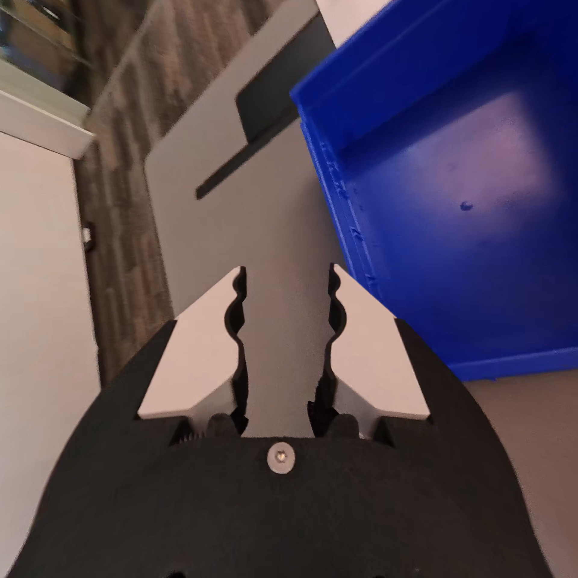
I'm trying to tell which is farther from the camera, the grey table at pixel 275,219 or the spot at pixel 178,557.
grey table at pixel 275,219
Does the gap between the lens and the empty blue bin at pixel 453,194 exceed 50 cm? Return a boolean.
False
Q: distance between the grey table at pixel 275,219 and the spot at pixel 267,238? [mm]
31
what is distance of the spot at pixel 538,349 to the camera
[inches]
8
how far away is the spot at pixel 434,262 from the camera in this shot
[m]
0.25
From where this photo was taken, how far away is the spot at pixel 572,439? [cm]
20
